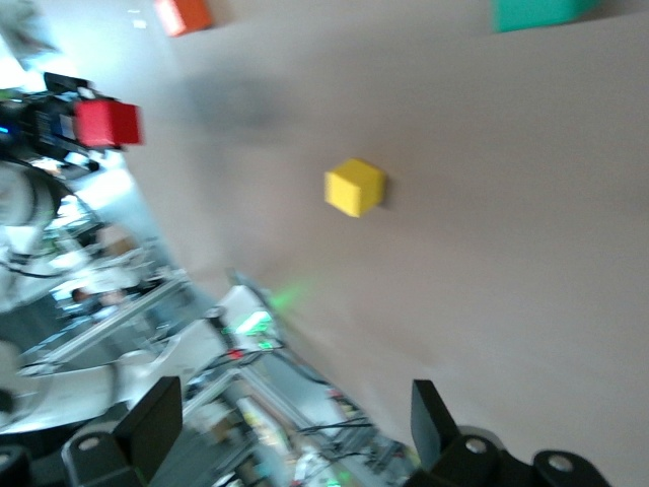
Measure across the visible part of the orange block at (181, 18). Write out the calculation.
Real size ≈ 7.6 cm
Edge pixels: (160, 18), (212, 18)
Size in the image = 212 − 160 = 52 px
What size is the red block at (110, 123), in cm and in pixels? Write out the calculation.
Real size ≈ 7.8 cm
Edge pixels: (75, 123), (138, 123)
Size in the image = 138 − 75 = 63 px
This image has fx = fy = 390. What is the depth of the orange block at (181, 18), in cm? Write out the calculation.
Depth = focal length × real size / size in the image = 390 × 7.6 / 52 = 57.0 cm
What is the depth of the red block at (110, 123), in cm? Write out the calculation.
Depth = focal length × real size / size in the image = 390 × 7.8 / 63 = 48.3 cm
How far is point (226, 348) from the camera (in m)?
1.026
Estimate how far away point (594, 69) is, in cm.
28.1
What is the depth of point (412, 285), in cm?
56.5
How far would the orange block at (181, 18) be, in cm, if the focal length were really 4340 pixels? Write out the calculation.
Depth = focal length × real size / size in the image = 4340 × 7.6 / 52 = 634.3 cm
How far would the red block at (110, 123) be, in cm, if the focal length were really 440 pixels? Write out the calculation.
Depth = focal length × real size / size in the image = 440 × 7.8 / 63 = 54.5 cm
